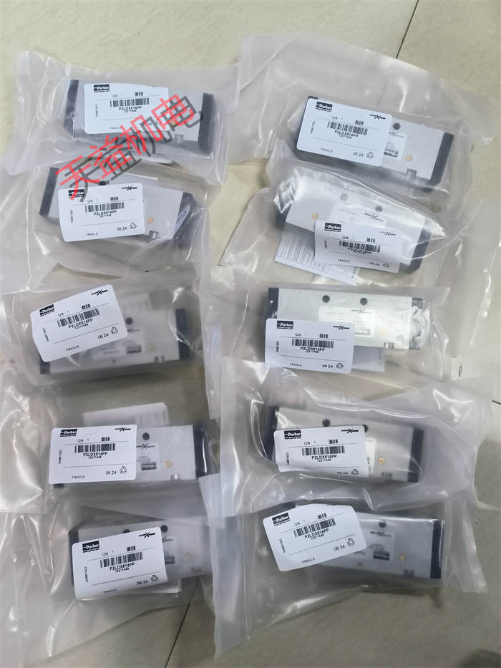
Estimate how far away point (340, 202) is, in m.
0.495
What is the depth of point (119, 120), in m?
0.514
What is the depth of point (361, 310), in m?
0.490
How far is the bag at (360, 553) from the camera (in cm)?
49.5
